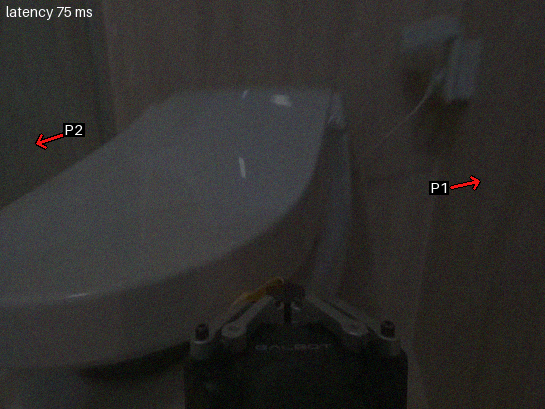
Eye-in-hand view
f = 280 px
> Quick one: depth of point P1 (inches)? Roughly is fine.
In this image, the depth of point P1 is roughly 20 in.
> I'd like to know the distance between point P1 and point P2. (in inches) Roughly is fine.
The actual distance between point P1 and point P2 is close to 44 in.
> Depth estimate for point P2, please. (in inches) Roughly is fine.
Point P2 has a depth from the camera of 32 in.
